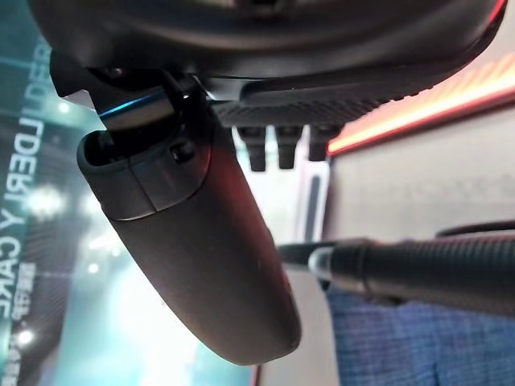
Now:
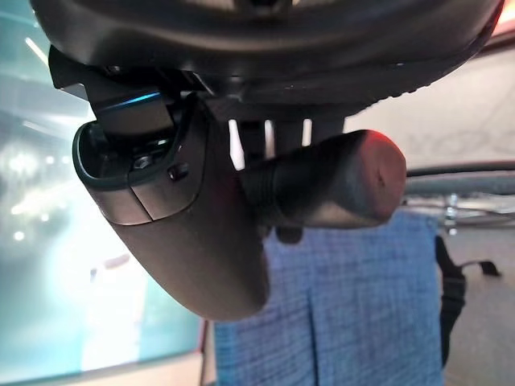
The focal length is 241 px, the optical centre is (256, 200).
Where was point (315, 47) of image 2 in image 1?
on the gripper
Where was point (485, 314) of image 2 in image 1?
out of view
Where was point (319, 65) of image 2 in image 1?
on the gripper
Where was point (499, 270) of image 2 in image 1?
out of view
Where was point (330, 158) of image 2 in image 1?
moved
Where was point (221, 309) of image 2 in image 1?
on the gripper
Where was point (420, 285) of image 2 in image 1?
out of view
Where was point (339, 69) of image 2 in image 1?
on the gripper
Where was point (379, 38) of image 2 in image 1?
on the gripper
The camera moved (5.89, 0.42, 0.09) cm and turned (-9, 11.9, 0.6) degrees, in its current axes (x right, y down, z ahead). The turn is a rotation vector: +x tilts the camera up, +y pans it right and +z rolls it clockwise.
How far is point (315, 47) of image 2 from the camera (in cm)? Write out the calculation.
In image 1: it moves with the camera, so can't triangulate
Depth by eye: about 4.5 cm
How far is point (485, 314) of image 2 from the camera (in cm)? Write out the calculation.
In image 1: out of view, so can't triangulate
Depth by eye: about 56.5 cm
